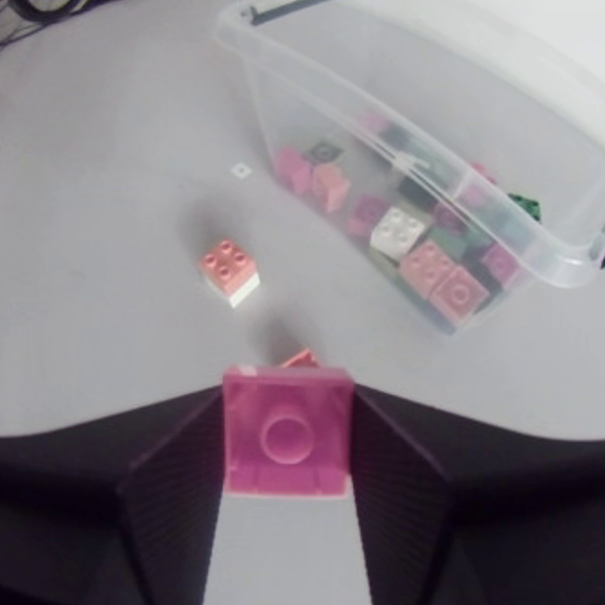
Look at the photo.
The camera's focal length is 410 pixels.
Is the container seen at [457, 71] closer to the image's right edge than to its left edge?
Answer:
yes
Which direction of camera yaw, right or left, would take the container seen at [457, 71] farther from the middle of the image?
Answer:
left
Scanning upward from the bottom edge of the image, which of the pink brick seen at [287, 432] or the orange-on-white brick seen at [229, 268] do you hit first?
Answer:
the pink brick
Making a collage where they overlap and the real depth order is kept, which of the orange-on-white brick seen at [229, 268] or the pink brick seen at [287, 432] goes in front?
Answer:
the pink brick
